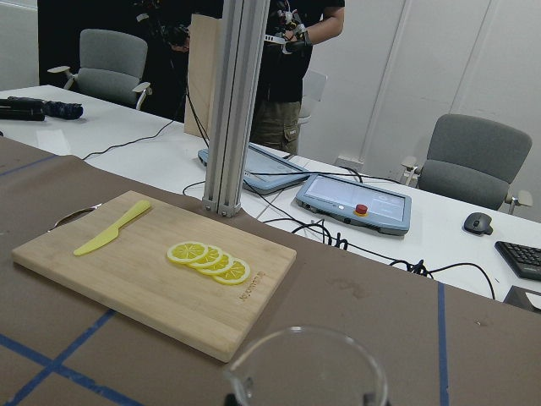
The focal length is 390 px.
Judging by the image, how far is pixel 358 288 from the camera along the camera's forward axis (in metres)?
0.599

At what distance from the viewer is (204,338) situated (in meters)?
0.440

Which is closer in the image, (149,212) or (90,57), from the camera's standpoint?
(149,212)

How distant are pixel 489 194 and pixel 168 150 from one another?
1533 millimetres

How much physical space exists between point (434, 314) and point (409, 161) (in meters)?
1.511

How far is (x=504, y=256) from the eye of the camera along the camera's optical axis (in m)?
0.970

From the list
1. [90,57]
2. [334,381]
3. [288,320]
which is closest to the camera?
[334,381]

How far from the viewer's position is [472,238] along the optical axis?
1.040m

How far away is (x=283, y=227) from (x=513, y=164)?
1502 millimetres

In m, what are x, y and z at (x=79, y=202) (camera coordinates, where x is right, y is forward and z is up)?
(-0.338, 0.686, -0.002)

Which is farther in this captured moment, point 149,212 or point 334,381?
point 149,212

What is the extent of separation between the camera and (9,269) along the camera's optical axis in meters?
0.512

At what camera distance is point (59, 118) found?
1326 mm

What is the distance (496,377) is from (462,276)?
1.353 feet

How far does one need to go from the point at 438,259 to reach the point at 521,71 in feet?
5.728

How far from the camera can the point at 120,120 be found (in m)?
1.418

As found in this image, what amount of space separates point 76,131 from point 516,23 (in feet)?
7.120

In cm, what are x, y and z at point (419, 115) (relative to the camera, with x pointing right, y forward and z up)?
(89.4, 235.8, 52.0)

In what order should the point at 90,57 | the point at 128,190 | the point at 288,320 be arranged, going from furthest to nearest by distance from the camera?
the point at 90,57 → the point at 128,190 → the point at 288,320

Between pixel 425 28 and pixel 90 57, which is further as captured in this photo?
pixel 90 57

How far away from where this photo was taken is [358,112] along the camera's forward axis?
8.098ft

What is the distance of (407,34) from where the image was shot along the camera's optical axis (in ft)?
7.232

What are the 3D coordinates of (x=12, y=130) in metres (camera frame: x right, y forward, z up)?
(-0.779, 1.170, 0.213)
